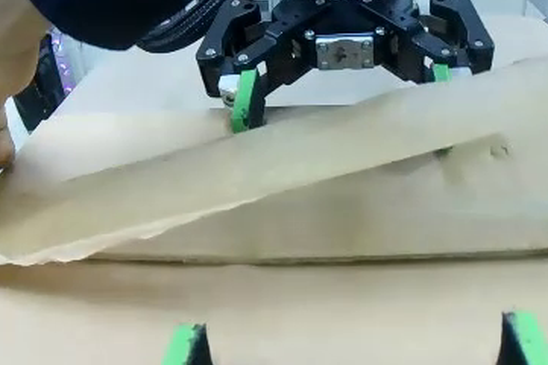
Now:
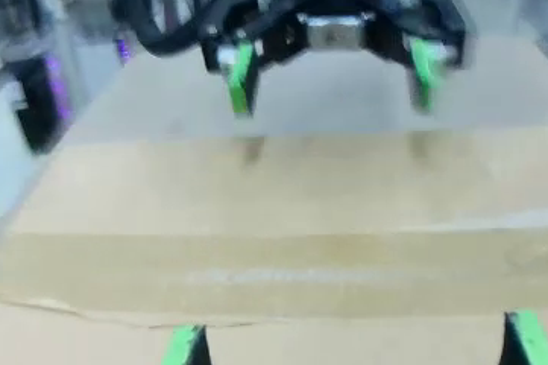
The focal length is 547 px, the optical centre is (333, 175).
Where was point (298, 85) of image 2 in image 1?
hidden
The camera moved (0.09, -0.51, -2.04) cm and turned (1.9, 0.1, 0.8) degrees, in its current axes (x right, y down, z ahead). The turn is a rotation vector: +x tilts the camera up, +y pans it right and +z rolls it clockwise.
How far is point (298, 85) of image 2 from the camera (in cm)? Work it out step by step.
In image 1: hidden, so can't triangulate
Estimated depth ≈ 64.0 cm
